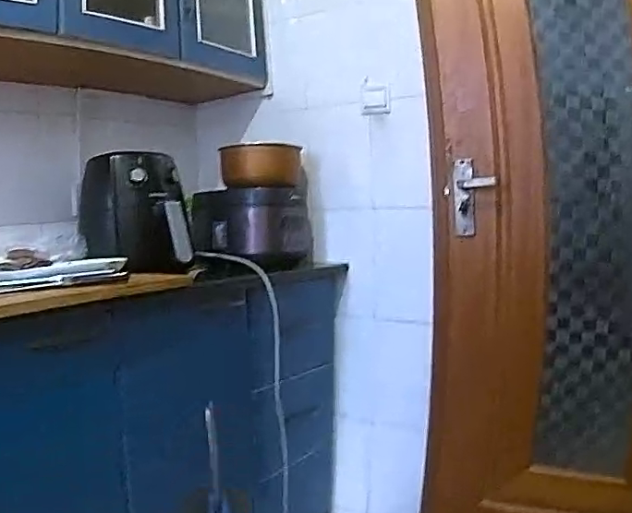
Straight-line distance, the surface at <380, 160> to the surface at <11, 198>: 3.1 feet.
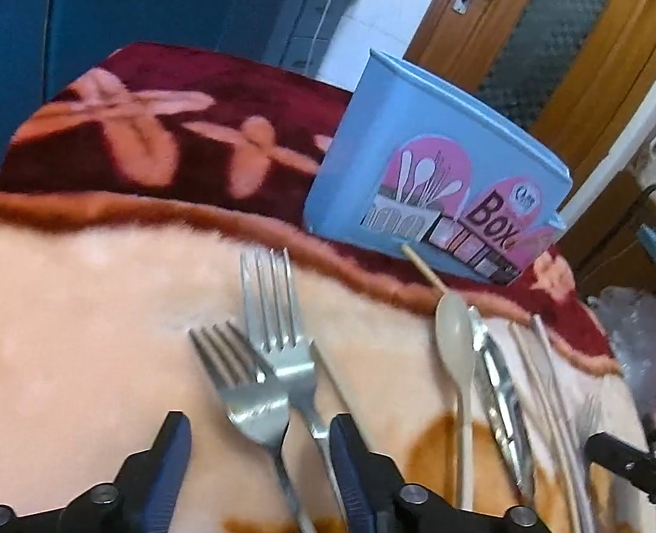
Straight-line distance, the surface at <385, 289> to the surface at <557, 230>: 0.5 feet.
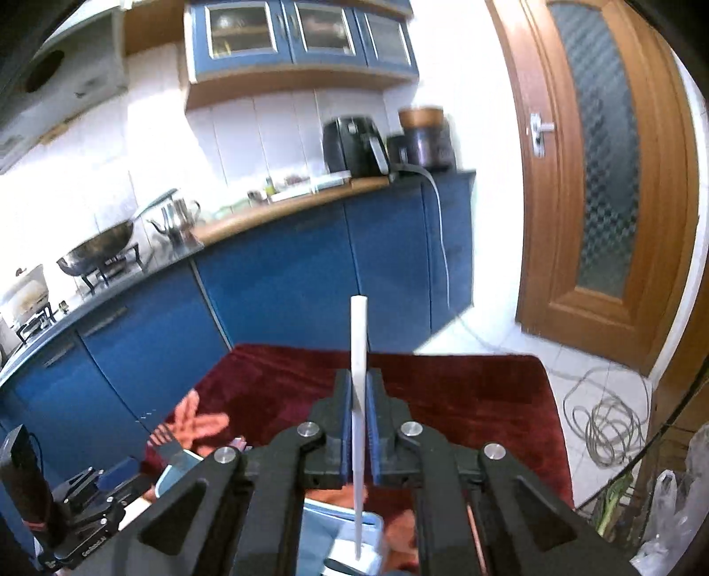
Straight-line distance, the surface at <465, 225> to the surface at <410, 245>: 1.4 feet.
